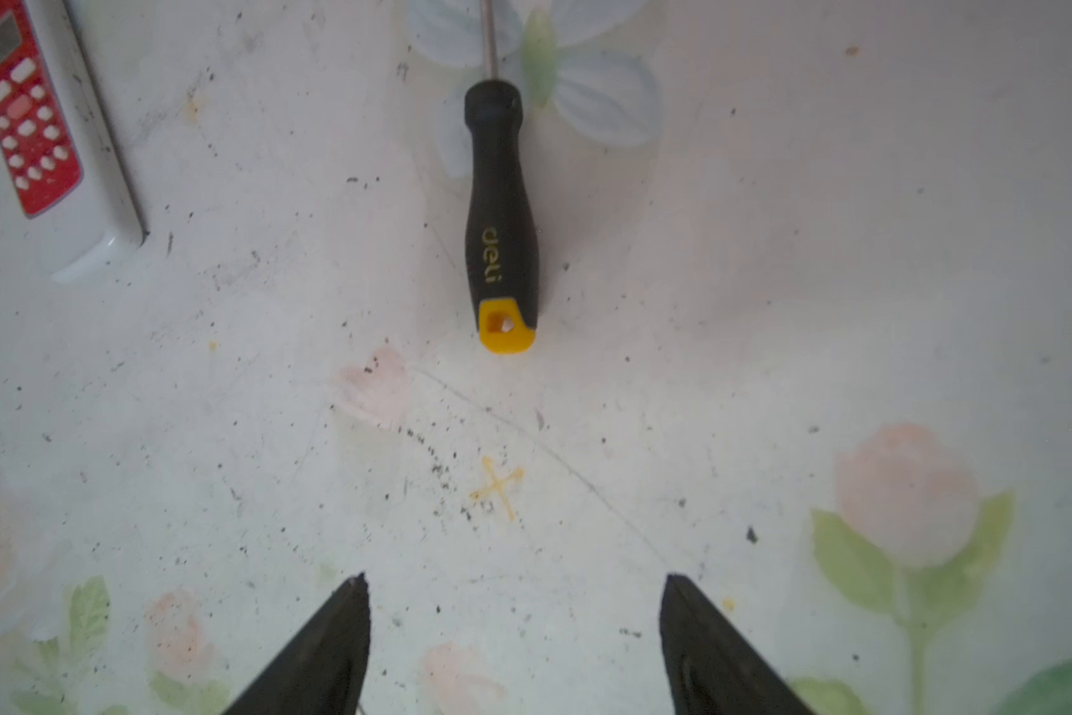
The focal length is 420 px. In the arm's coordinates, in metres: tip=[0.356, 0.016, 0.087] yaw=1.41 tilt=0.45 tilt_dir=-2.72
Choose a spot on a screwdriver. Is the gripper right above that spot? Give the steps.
Screwdriver: pixel (499, 236)
Spot straight below the gripper: (560, 473)
Offset right in the image ≈ -0.018 m
Offset up in the image ≈ 0.083 m
Image right, in the arm's axes = (cos(yaw), sin(yaw)) = (cos(1.41), sin(1.41)) = (0.160, 0.987)
Image up, in the arm's axes = (-sin(yaw), cos(yaw)) = (-0.987, 0.160)
Move = offset right × image right + offset up × image up = -0.018 × (0.160, 0.987) + 0.083 × (-0.987, 0.160) = (-0.085, -0.004) m
Target = tip + move = (0.356, 0.016) + (-0.085, -0.004) = (0.271, 0.012) m
Distance to move = √((-0.085)² + (-0.004)²) = 0.085 m
Lined up (within 0.02 m)? 0.085 ≥ 0.02, so no
